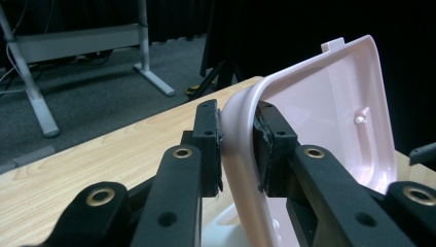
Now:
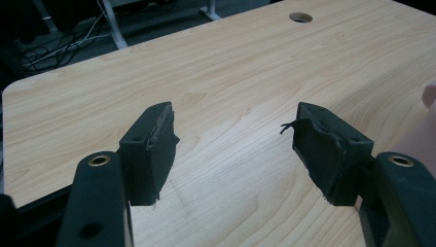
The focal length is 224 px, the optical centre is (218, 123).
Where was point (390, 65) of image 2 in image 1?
hidden
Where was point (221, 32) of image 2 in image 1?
[139, 141]
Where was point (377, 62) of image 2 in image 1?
hidden
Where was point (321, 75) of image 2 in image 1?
hidden
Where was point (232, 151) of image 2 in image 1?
out of view
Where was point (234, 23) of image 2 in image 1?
[155, 127]
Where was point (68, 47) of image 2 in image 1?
out of view
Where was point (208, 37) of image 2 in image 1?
[122, 149]
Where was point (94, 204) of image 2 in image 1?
on the gripper
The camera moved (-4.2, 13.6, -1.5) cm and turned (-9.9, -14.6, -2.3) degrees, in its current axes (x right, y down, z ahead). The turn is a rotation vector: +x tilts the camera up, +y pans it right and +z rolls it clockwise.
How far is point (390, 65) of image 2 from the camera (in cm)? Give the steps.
Same point in image 1: hidden, so can't triangulate
Depth by eye ~ 37.1 cm
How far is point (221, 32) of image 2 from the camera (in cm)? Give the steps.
Same point in image 1: (139, 141)
Lens distortion: small
Without the rotation = (139, 141) rotated by (9.9, 14.6, 2.3) degrees = (199, 100)
Parallax in y = 100 - 32 = 68 px
Pixels from centre = 100 - 123 = -23 px
Depth = (focal length * move down - pixels from centre * move ahead) / parallax = (224 * 13.6 - (-23) * (-1.5)) / 68 = (3046.4 - 34.5) / 68 = 3011.9 / 68 = 44.3 cm
